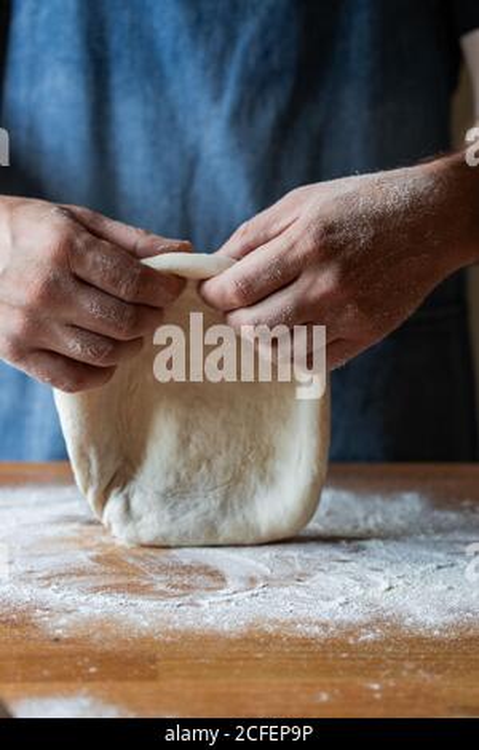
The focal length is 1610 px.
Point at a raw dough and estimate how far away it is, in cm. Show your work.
Location: (197, 446)
Opposite edges: (56, 391), (318, 493)
Size in pixels = √((318 − 56)² + (493 − 391)²) = 281 px
Physical size ≈ 15.5 cm
Depth = focal length × physical size ÷ size in pixels = 1610 × 15.5 ÷ 281 = 88.8 cm
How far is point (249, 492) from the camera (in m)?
0.89
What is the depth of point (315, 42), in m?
1.02
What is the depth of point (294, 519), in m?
0.87
